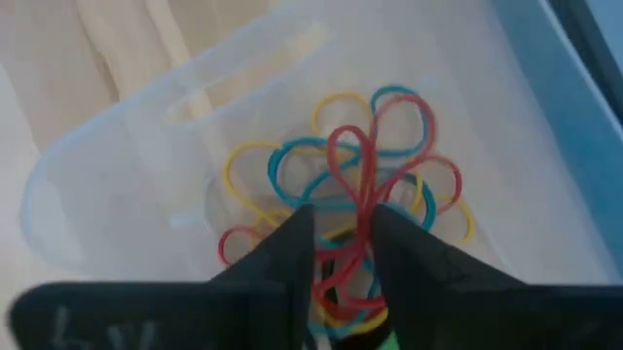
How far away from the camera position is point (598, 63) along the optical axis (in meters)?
0.139

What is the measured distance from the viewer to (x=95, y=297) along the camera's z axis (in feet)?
0.110

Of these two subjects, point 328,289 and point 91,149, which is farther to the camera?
point 91,149

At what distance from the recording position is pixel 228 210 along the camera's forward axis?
15.7 cm

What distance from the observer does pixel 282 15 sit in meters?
0.158

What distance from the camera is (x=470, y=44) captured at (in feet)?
0.491

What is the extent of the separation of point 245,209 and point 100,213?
0.252 ft

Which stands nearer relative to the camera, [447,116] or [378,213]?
[378,213]

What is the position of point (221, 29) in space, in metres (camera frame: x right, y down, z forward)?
(-0.045, -0.073, 0.161)

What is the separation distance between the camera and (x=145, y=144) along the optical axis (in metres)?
0.162

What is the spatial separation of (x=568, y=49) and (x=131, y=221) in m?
0.223

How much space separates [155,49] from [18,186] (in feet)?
0.337

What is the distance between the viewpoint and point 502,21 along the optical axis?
0.148 meters

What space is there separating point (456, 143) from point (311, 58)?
80 mm

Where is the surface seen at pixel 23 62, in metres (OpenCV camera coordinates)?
(-0.153, -0.059, 0.169)

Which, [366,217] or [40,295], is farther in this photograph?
[366,217]

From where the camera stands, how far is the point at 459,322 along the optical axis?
57 mm

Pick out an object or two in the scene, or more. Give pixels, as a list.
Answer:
- red rubber band (356,185)
- small clear plastic bin (117,166)
